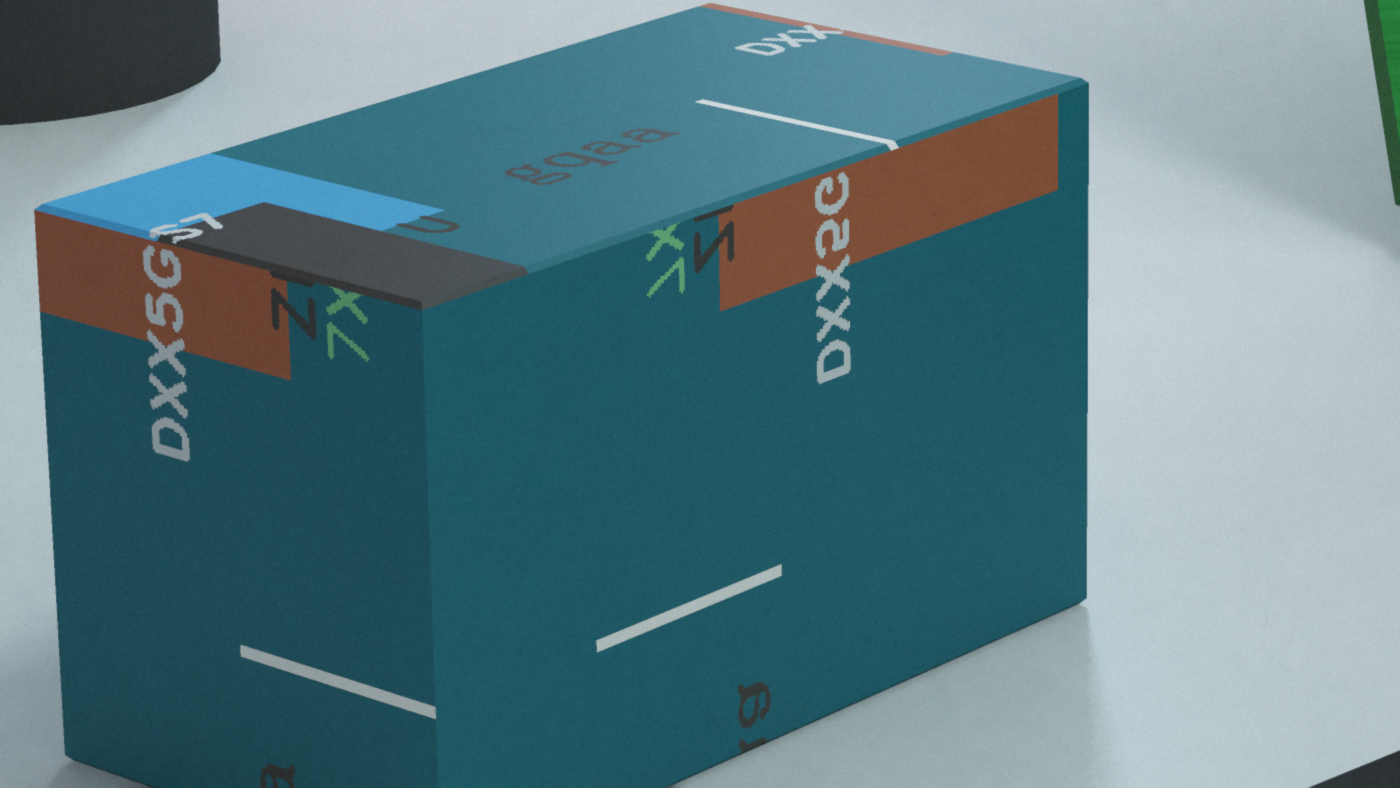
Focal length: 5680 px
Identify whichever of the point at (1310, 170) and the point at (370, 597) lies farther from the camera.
The point at (1310, 170)
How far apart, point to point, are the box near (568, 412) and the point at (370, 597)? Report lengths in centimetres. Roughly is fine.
3 cm
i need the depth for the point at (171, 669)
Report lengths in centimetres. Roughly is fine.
74 cm
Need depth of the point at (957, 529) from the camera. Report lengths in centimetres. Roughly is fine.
79 cm
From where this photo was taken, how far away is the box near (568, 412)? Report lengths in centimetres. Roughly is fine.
72 cm
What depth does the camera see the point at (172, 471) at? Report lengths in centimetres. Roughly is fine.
73 cm
